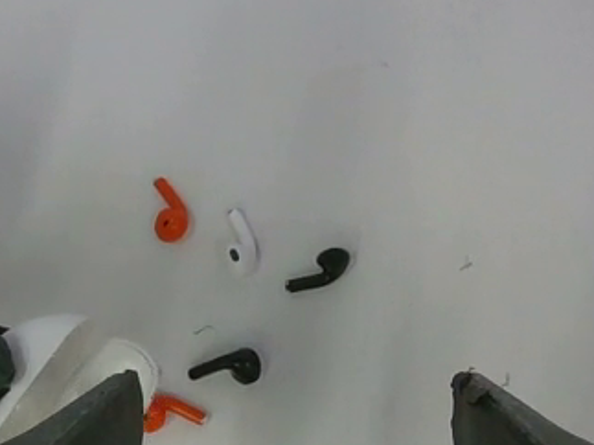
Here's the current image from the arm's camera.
Query: Camera's view: is leftward or rightward the way to push the black earbud at (335, 258) so it ends up touching the white earbud at (241, 252)?
Result: Leftward
Query: A list of the two items meant to run from left to right was accidentally written right to left. Which item heads that mistaken list, the black earbud at (335, 258) or the white earbud at (241, 252)?
Result: The black earbud
